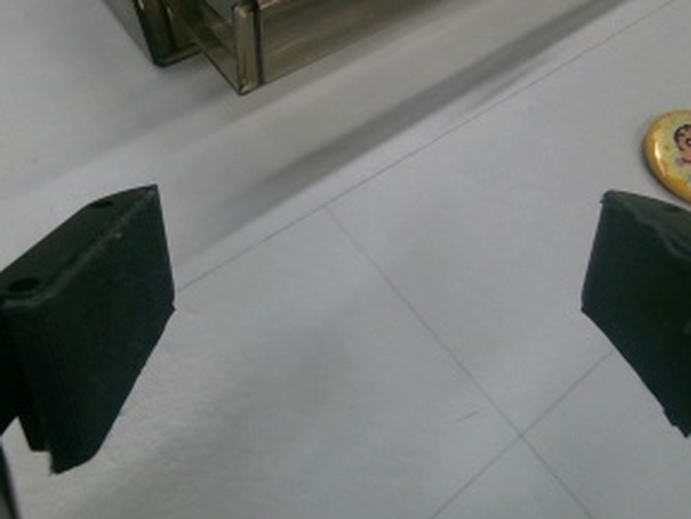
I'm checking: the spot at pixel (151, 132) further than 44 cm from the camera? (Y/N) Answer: N.
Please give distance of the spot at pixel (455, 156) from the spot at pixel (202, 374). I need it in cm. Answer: 11.4 cm.
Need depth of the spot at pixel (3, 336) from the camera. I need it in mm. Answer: 65 mm.
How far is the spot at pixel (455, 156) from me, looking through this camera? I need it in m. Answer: 0.188 m.
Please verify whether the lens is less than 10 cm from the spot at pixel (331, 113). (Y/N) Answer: N.
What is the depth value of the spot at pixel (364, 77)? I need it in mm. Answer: 204 mm.
